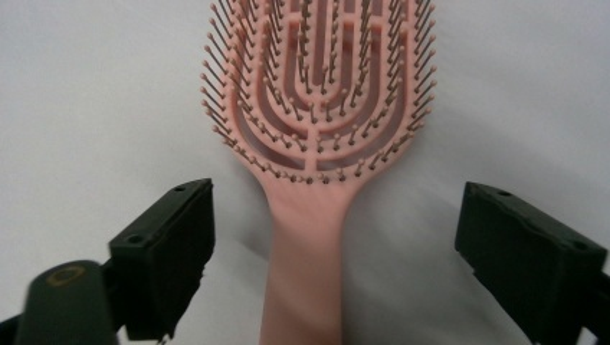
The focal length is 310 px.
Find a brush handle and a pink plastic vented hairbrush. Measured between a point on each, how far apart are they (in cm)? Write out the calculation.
Brush handle: pixel (301, 312), depth ≈ 8.6 cm
Pink plastic vented hairbrush: pixel (318, 82), depth ≈ 10.4 cm
Difference in the image plane ≈ 6.9 cm
Depth difference = 10.4 - 8.6 = 1.8 cm
Total distance = √(difference in the image plane² + depth difference²) = √(6.9² + 1.8²) = 7.1 cm
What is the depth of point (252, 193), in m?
0.11
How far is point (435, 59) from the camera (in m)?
0.11
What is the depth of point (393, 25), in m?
0.11
